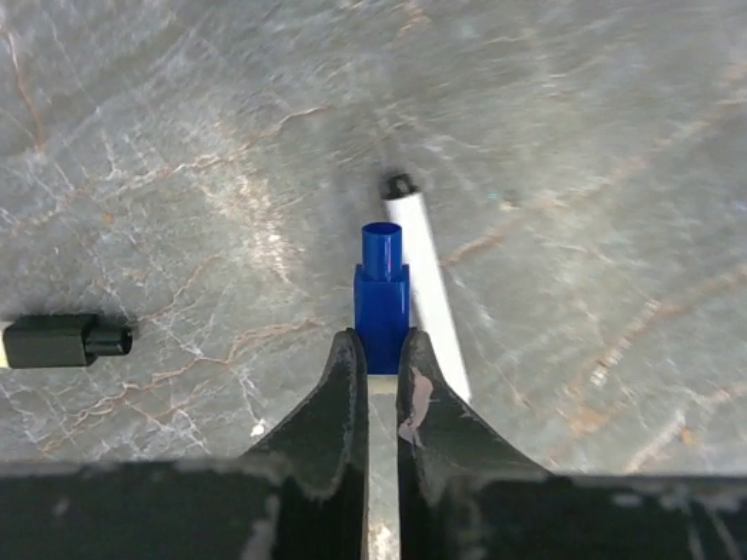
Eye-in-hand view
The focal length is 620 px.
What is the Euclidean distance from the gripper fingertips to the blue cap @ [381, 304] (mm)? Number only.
18
